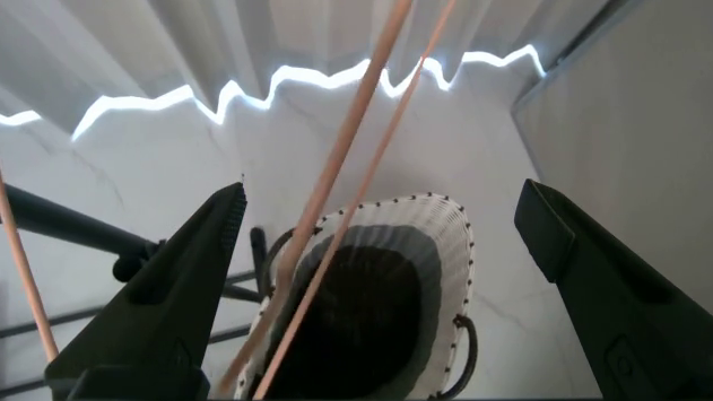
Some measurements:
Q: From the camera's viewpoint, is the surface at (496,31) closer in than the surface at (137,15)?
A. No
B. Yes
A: A.
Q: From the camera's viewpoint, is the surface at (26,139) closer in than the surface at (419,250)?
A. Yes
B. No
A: B.
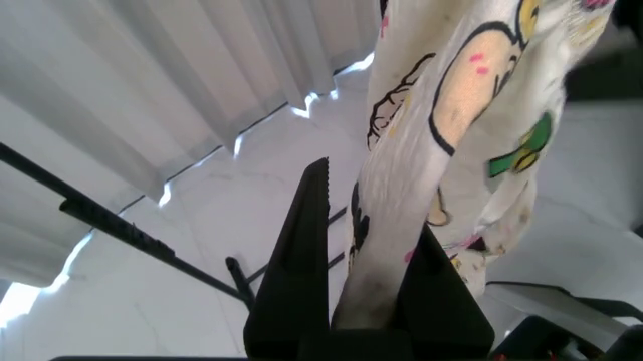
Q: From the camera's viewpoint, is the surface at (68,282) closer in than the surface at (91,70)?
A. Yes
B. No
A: B.
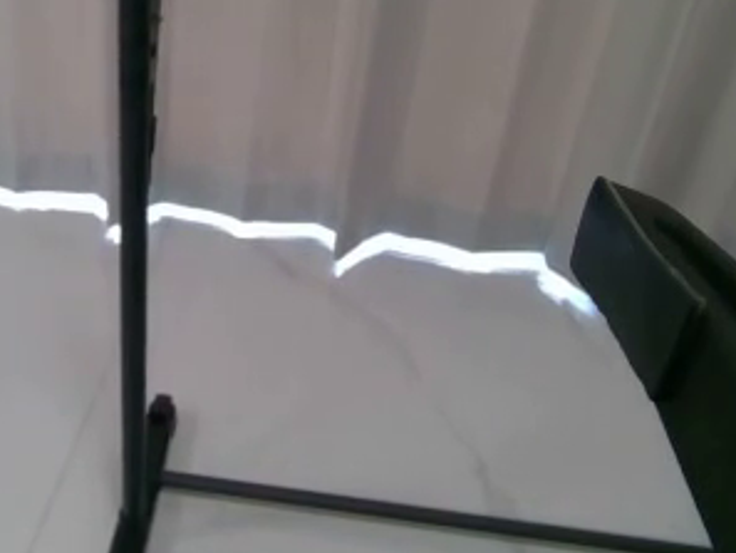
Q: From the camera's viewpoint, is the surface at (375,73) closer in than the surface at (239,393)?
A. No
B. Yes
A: A.
